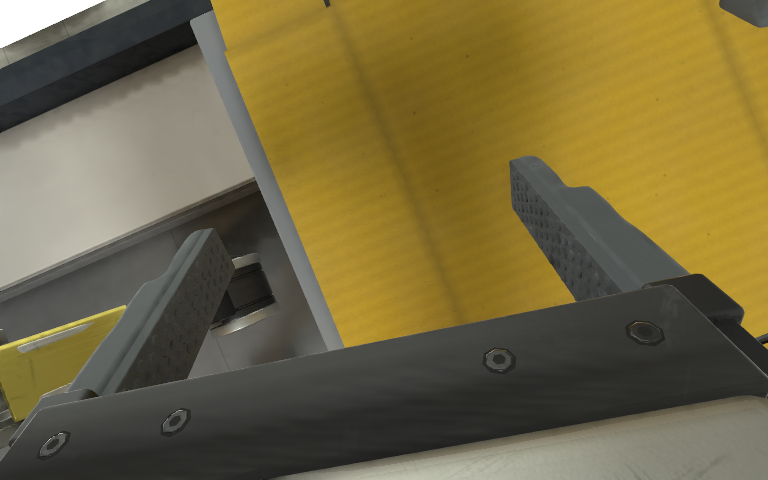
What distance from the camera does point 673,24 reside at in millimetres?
206

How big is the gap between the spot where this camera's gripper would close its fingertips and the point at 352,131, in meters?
0.08

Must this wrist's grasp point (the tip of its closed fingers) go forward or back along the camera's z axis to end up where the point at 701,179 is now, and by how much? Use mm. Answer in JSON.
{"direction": "forward", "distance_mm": 54}

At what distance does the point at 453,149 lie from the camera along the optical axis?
0.690 feet

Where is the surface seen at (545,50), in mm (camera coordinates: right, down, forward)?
(84, -99, 208)

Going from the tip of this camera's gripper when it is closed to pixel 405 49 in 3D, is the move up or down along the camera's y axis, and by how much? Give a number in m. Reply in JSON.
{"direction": "up", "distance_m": 0.091}

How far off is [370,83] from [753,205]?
207 mm

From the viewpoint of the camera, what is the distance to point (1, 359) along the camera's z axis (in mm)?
355

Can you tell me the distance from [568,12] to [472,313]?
0.539 feet

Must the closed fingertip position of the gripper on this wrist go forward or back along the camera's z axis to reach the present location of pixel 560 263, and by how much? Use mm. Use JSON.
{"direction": "back", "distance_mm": 41}

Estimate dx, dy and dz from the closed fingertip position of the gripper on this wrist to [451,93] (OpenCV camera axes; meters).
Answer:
(0.043, -0.068, 0.058)

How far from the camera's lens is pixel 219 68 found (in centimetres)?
21.7

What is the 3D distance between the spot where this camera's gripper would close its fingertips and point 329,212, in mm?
65

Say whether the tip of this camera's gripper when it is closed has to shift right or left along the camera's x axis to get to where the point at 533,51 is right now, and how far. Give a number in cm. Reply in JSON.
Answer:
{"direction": "right", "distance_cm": 8.5}

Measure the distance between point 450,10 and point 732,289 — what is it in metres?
0.20

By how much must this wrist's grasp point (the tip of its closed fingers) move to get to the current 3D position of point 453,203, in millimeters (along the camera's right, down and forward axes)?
(44, -10, 58)

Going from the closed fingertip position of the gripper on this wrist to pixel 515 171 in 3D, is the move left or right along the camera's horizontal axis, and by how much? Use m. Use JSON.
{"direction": "right", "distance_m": 0.053}

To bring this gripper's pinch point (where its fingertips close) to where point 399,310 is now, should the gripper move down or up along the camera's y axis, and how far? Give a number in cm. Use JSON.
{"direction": "down", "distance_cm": 4.6}

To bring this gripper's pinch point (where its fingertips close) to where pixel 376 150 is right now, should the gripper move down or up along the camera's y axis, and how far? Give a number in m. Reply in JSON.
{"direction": "up", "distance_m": 0.039}

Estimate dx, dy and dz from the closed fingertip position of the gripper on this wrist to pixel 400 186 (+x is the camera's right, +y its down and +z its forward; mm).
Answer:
(16, -19, 59)
